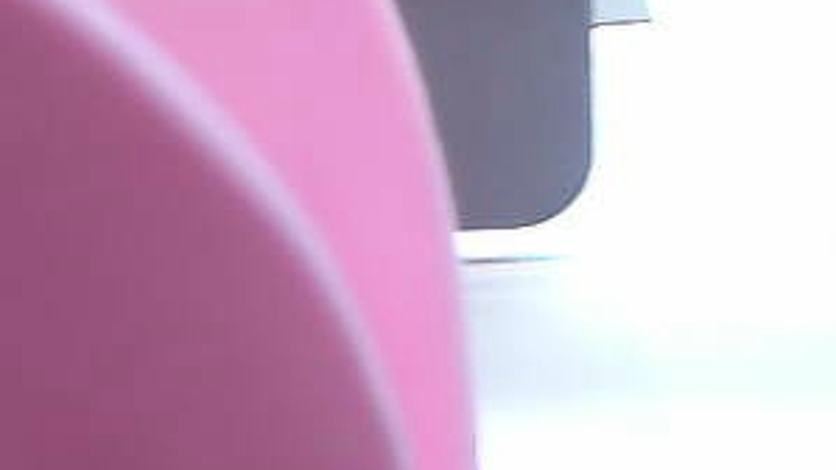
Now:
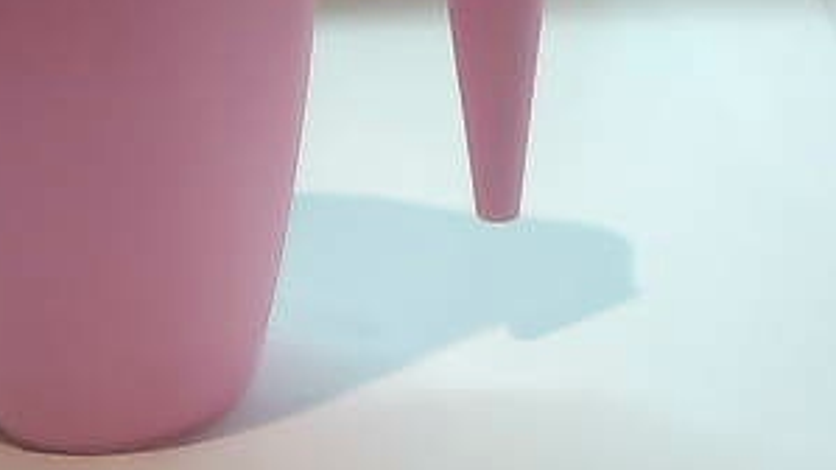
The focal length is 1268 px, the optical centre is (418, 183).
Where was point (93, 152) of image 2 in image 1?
out of view
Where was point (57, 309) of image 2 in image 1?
out of view
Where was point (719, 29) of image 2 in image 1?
[763, 464]
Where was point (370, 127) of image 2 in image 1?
out of view
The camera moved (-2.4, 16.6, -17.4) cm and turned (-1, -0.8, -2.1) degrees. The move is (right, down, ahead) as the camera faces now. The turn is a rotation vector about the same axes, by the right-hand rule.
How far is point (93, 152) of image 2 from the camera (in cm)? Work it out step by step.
In image 1: out of view, so can't triangulate
Depth ≈ 30.3 cm
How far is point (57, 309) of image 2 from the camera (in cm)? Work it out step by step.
In image 1: out of view, so can't triangulate
Depth ≈ 33.0 cm
